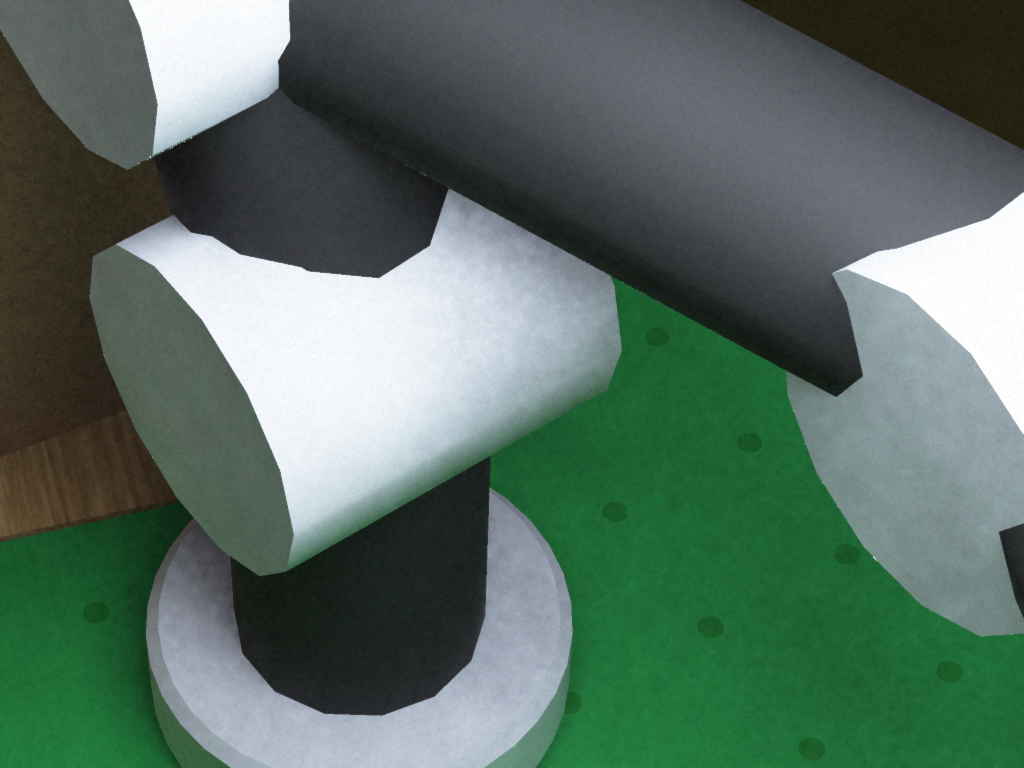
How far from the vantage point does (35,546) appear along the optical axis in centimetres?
107.8

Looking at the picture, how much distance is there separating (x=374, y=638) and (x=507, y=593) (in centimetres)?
7.4

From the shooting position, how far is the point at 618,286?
1.156 metres

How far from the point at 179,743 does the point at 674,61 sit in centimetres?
31.6

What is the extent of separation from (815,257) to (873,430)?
0.049 metres

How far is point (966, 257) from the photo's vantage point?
2.555 feet

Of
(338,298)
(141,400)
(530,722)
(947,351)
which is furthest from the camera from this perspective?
(530,722)

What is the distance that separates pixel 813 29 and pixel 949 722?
123.9 centimetres

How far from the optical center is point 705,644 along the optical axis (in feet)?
3.477

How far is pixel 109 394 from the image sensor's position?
3.613 feet

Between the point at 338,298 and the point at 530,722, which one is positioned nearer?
the point at 338,298

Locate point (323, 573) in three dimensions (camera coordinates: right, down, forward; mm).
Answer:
(-54, 54, 941)

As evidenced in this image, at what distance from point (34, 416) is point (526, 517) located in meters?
0.171

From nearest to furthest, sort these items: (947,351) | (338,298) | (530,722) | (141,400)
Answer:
(947,351), (338,298), (141,400), (530,722)

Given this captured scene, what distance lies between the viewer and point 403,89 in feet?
2.667

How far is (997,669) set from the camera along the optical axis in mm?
1057

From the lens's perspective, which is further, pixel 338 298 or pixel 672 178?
pixel 338 298

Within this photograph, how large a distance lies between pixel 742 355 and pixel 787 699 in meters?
0.143

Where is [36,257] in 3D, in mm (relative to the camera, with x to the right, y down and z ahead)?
(-150, -40, 1034)

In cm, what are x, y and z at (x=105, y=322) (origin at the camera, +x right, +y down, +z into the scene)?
(-11.4, -1.7, 91.6)

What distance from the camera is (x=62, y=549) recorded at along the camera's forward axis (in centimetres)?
107.7

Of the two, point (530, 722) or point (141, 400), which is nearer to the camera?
point (141, 400)

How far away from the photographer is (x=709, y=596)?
3.517 ft
